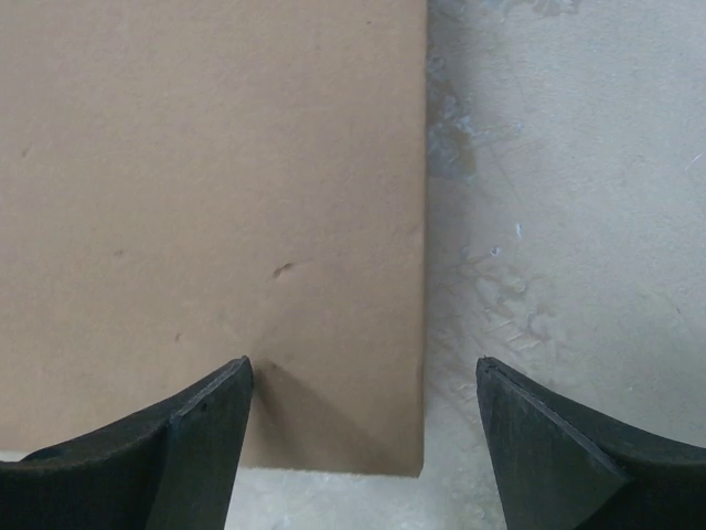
which is nearer, the point at (57, 282) or the point at (466, 279)
Answer:
the point at (57, 282)
I need to know: is the point at (704, 410) nearer the camera than the point at (145, 367) is? Answer yes or no.
Answer:
no
What's the distance to the point at (509, 219) from the camera position?
Answer:
about 20.6 cm
Estimate the distance from the camera to the point at (421, 266).
Answer:
about 15.0 cm
depth from camera for the point at (227, 462)
Answer:
about 12.3 cm
